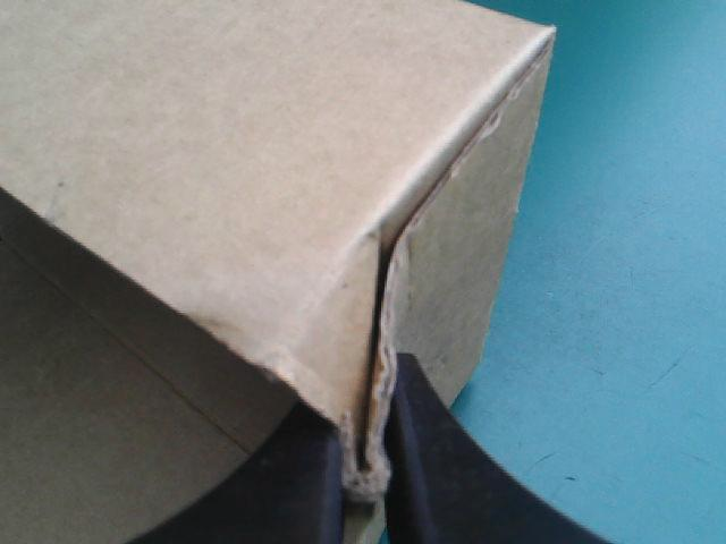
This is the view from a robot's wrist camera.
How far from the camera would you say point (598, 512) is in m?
about 0.249 m
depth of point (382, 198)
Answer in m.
about 0.096 m
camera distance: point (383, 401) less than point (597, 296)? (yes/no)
yes
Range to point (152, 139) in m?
about 0.105 m
